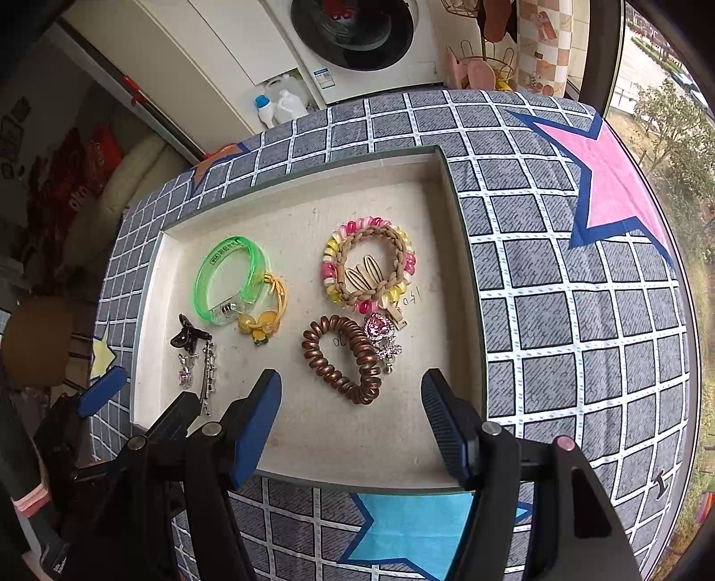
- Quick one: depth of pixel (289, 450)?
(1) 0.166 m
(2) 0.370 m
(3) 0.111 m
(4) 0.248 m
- (1)
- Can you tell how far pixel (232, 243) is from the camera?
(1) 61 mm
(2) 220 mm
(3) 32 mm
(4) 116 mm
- (2)
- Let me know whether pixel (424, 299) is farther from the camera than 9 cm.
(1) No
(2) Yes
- (2)
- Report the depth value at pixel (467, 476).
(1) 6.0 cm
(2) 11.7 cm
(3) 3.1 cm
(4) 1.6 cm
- (1)
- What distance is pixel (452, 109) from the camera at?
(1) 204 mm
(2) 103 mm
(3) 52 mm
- (1)
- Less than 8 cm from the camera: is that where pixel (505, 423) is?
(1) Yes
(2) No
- (2)
